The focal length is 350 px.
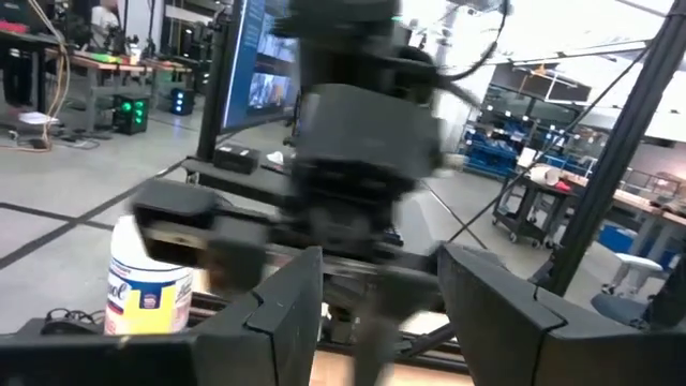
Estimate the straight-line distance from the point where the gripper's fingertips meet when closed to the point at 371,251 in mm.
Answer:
67

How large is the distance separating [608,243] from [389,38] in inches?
170.35

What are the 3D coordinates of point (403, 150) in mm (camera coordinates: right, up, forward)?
(24, 19, 145)

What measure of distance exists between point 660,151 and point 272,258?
5.32 metres

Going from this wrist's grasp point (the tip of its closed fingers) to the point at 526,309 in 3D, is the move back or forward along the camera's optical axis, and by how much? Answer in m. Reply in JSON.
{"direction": "back", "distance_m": 0.045}

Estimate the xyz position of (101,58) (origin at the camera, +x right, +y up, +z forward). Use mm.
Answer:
(-2621, 1480, 3682)

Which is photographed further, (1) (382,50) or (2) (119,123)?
(2) (119,123)

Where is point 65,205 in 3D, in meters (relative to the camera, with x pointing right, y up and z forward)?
(-1.961, -0.063, 2.406)

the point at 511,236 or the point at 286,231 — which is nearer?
the point at 286,231

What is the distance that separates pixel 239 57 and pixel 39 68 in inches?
147.87

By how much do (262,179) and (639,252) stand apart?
3.67 metres

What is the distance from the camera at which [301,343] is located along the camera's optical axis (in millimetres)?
78

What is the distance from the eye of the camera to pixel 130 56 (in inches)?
166.78

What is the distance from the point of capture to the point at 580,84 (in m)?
4.77

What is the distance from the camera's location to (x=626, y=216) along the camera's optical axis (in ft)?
11.58

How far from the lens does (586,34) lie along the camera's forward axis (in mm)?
3899

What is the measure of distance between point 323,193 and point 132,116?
186.10 inches

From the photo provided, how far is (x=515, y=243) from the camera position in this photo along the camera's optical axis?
13.178ft

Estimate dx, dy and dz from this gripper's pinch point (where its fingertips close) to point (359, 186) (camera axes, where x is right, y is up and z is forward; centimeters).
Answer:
(-0.3, 2.4, 5.8)

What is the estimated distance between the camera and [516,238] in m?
4.06

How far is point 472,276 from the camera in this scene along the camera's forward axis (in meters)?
0.08

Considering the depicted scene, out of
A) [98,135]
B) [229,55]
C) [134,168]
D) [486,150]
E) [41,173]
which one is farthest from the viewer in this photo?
[486,150]

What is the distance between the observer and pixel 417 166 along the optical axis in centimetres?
14.7

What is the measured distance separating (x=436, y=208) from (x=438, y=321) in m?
3.65

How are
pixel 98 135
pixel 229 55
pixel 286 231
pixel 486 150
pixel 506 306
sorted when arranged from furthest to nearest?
pixel 486 150
pixel 98 135
pixel 229 55
pixel 286 231
pixel 506 306

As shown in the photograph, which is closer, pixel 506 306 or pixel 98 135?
pixel 506 306

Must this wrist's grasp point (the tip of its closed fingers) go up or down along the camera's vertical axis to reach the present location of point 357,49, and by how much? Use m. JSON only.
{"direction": "up", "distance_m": 0.092}
